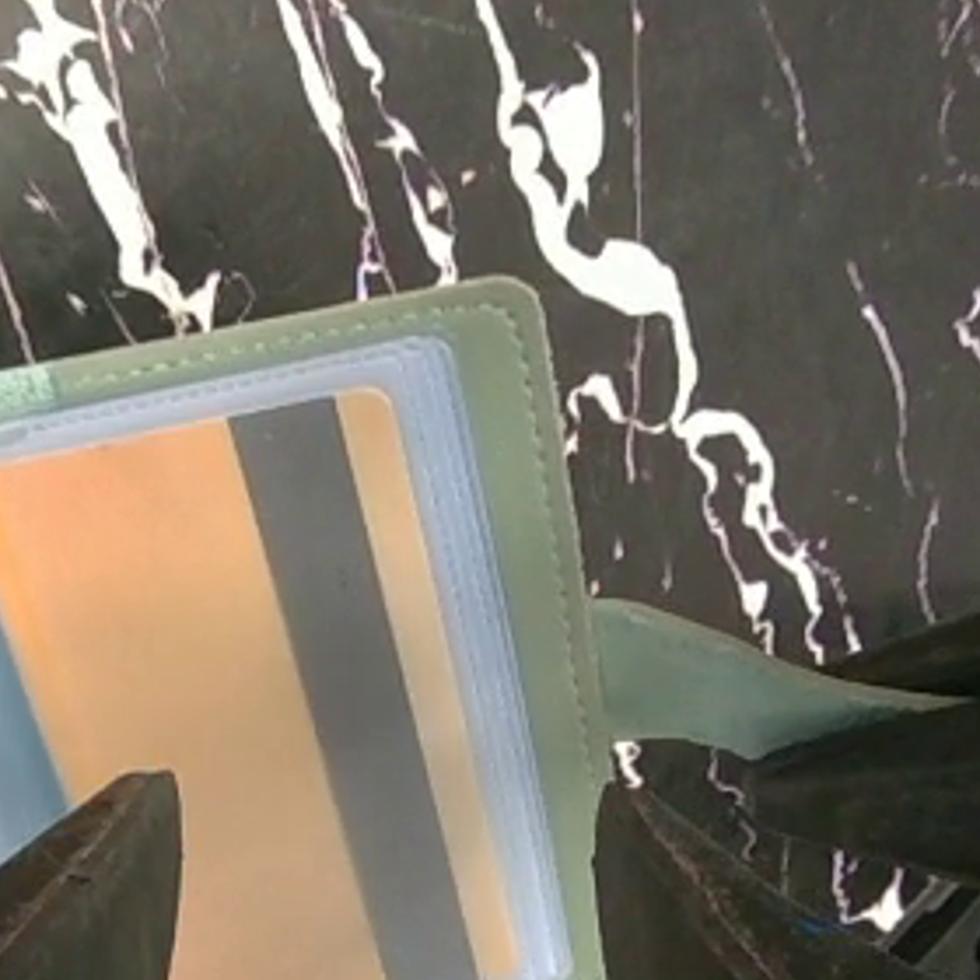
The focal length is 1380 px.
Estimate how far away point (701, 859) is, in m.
0.117
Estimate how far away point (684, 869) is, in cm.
11.3
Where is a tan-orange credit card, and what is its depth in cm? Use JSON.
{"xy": [211, 586], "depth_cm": 16.1}
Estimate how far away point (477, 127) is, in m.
0.213
